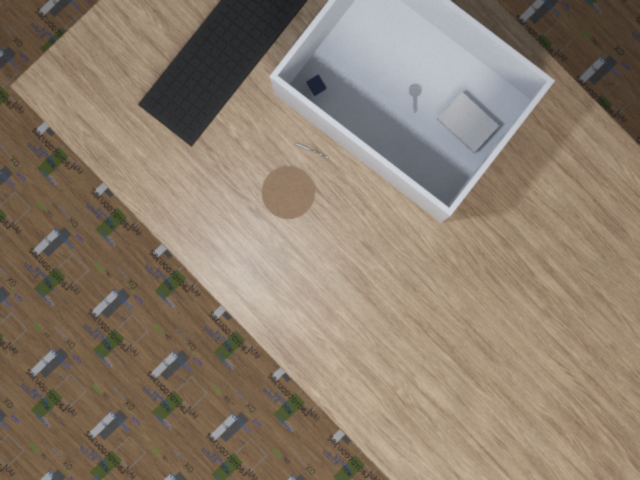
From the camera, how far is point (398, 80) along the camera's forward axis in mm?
2649

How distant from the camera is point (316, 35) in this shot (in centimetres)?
252.3

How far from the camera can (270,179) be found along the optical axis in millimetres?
2643

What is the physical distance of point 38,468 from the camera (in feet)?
11.662

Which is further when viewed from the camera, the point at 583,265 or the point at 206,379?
the point at 206,379

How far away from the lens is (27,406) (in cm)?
356.2

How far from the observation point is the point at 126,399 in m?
3.559

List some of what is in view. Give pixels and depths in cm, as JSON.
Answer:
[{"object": "box", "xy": [467, 122], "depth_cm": 262.1}, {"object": "coaster", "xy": [288, 192], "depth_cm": 264.1}]

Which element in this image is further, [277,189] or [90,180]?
[90,180]

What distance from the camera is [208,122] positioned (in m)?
2.639

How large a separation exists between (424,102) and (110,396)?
53.12 inches

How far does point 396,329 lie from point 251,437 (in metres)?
1.030

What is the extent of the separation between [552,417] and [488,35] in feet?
2.407

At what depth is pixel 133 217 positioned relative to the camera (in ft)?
11.742

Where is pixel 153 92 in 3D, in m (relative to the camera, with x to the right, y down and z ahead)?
(-0.317, -0.281, 2.640)

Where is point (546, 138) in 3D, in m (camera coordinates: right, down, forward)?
(0.432, -0.194, 2.643)

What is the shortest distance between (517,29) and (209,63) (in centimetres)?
59.2

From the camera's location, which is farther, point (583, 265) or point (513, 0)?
point (513, 0)
